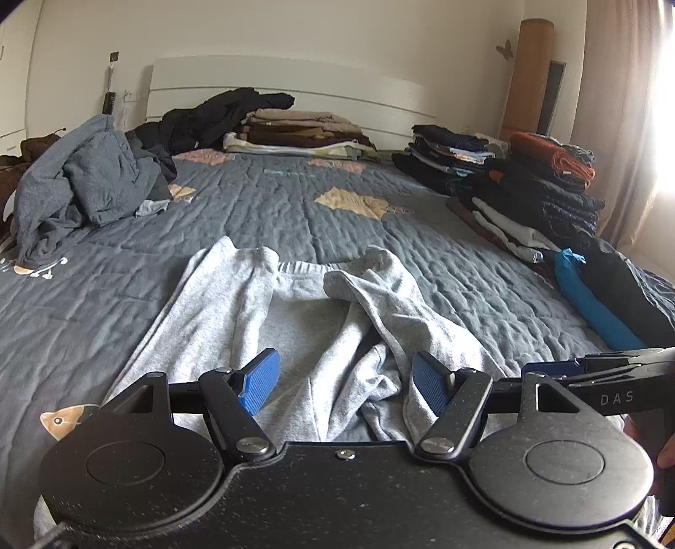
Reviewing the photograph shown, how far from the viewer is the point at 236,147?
1.207 m

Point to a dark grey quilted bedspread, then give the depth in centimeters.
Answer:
(252,220), 62.2 centimeters

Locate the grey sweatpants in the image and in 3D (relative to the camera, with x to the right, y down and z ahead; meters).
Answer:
(295,320), at (-0.059, 0.049, 0.367)

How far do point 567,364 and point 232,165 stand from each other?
1.114 metres

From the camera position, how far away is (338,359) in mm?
284

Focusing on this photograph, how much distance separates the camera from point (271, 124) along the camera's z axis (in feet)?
4.022

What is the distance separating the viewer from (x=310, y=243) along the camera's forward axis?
1.898ft

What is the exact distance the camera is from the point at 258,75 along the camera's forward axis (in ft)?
4.703

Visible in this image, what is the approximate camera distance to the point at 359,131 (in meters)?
1.529

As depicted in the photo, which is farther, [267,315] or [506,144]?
[506,144]

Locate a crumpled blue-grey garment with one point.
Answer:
(80, 186)

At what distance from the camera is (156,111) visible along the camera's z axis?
1371 millimetres

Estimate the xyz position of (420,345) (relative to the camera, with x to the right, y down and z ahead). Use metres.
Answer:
(0.076, 0.067, 0.308)

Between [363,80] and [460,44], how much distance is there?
781 millimetres

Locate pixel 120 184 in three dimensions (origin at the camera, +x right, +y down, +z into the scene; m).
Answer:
(-0.423, -0.177, 0.463)

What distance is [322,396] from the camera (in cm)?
24.8

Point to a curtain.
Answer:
(624, 105)

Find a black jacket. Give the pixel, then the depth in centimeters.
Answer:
[220, 113], 114.7 centimeters

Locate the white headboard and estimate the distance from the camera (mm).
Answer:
[295,85], 1508 mm

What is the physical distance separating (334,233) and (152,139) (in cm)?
109.7

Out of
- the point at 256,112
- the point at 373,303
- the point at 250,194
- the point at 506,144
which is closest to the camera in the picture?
the point at 373,303

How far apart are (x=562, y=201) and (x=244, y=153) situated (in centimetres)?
118.5

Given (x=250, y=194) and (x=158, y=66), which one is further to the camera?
(x=158, y=66)
